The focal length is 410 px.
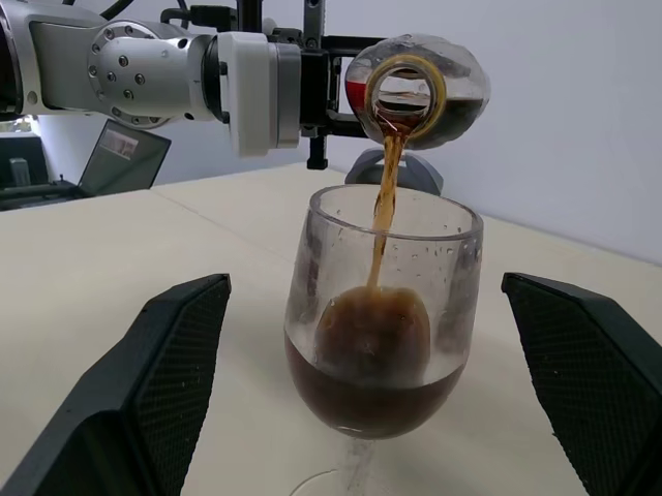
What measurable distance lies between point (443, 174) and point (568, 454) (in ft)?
2.154

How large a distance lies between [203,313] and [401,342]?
0.073 m

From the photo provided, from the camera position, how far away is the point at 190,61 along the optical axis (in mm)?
206

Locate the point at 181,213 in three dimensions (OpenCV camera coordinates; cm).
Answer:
(-20.4, -4.7, 56.8)

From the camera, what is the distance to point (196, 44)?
0.206m

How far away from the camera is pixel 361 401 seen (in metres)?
0.136

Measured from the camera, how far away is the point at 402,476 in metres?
0.229

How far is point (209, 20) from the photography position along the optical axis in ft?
0.731

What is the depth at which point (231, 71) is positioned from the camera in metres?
0.159

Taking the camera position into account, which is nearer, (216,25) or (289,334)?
(289,334)

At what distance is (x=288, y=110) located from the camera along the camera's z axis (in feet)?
0.544

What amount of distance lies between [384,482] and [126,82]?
0.258 m

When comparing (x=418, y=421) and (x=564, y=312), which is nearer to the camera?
(x=564, y=312)

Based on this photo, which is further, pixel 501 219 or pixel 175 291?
pixel 501 219

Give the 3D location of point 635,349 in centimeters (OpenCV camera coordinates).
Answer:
(4.9, 1.6, 6.5)

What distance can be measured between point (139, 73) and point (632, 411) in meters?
0.240

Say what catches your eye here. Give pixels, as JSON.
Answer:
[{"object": "glass bowl", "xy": [381, 310]}]

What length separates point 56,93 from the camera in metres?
0.228
